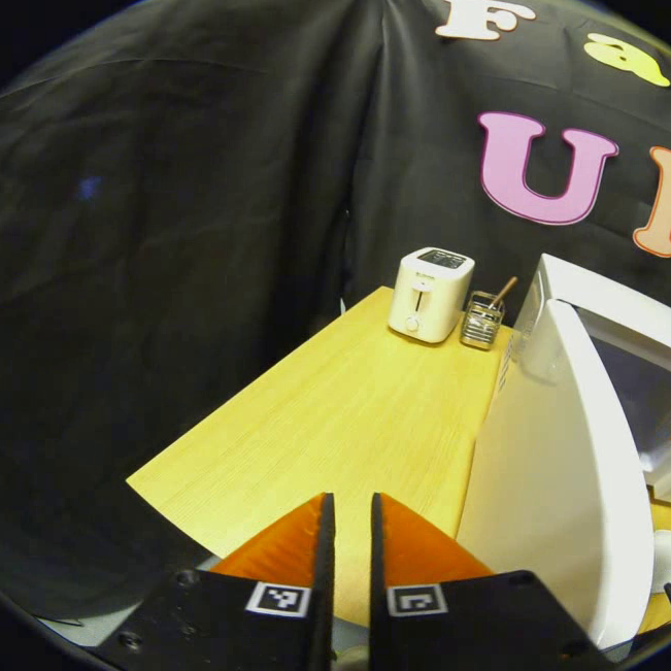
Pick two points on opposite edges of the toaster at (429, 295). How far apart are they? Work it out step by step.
Physical size ≈ 13.0 cm
Opposite edges: (394, 286), (462, 304)
Size in the image = sqrt((462 - 394)^2 + (304 - 286)^2) = 70 px
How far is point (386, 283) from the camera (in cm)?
85.8
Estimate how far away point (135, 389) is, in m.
0.438
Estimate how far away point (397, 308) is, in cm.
60.2
